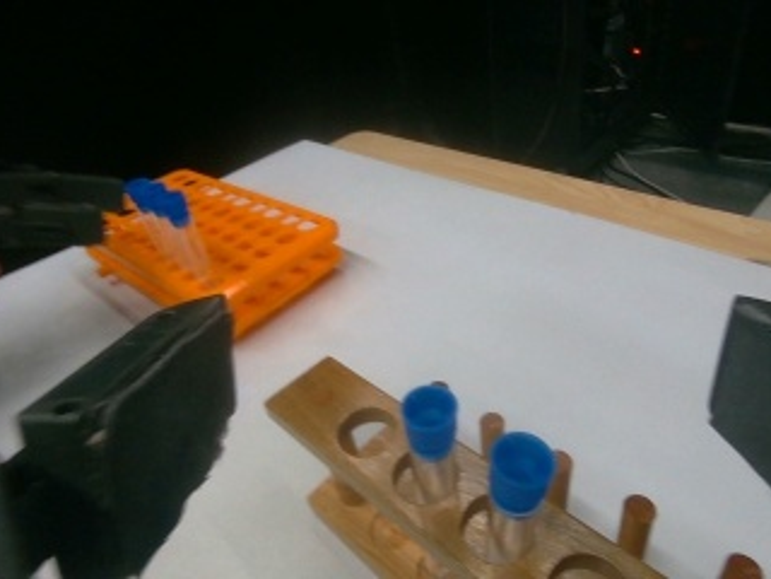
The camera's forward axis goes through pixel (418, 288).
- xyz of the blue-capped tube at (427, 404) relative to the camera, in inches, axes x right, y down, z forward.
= (0.1, 1.3, 6.0)
